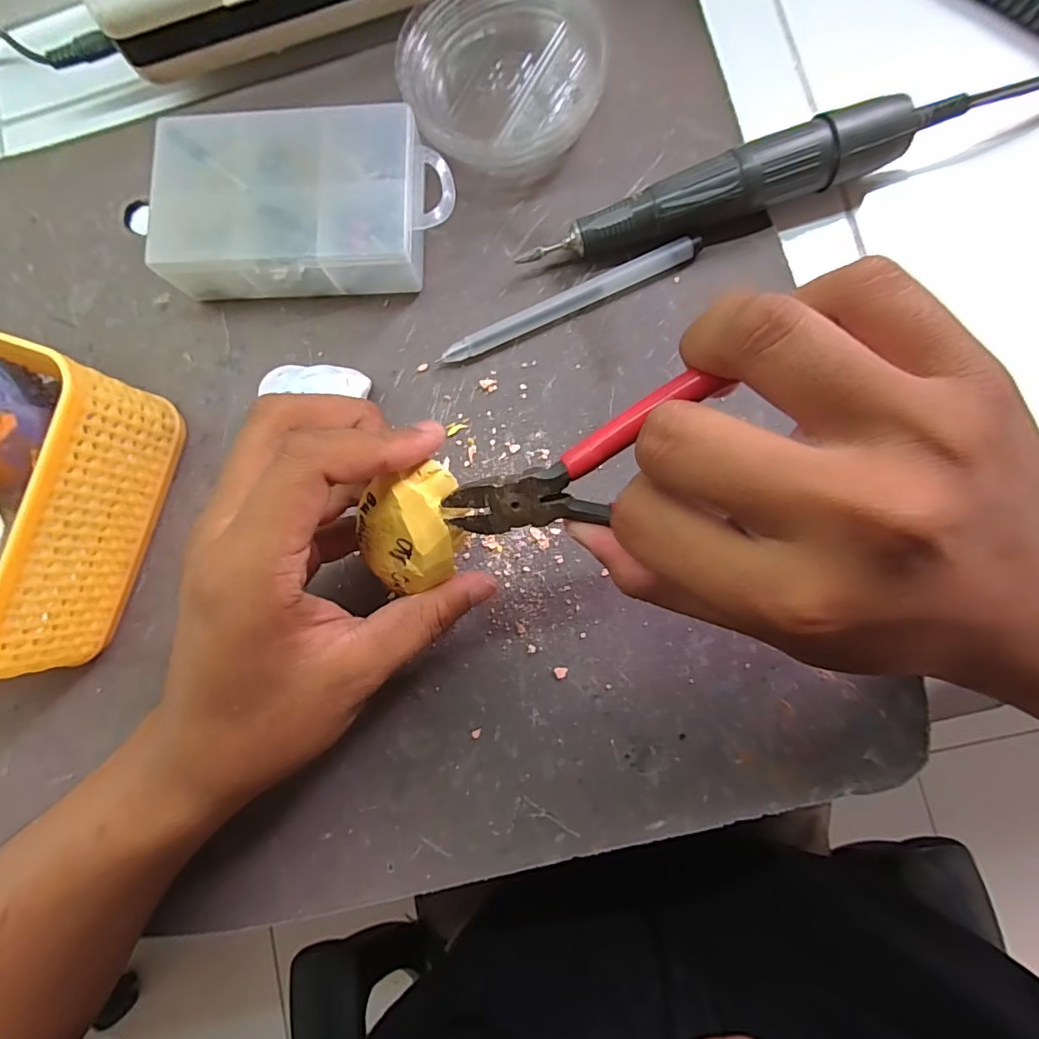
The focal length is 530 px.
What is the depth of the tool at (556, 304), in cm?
24.4
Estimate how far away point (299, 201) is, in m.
0.226
